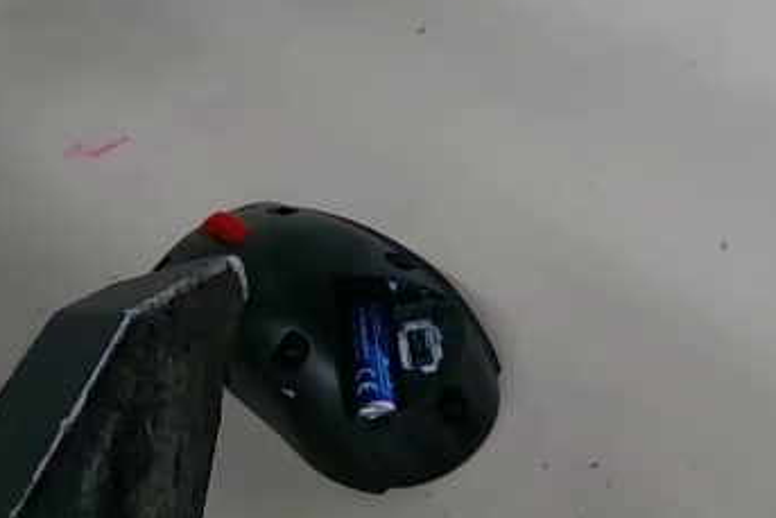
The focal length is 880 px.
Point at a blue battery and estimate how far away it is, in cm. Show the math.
Location: (374, 387)
Edges: (375, 299), (375, 419)
Apparent size = 419 - 299 = 120 px
True size ≈ 3.1 cm
Depth = focal length · true size / apparent size = 880 · 3.1 / 120 = 22.7 cm
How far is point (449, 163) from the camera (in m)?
0.30
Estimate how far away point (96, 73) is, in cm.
34.7
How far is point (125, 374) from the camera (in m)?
0.07
